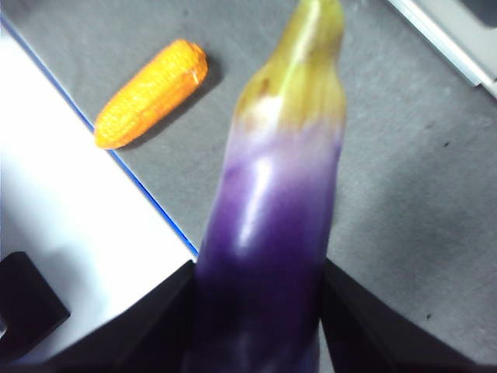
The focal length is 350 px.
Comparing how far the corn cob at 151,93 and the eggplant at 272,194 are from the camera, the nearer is the eggplant.
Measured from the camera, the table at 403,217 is 34 centimetres away.
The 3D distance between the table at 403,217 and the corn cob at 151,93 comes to 27 centimetres.
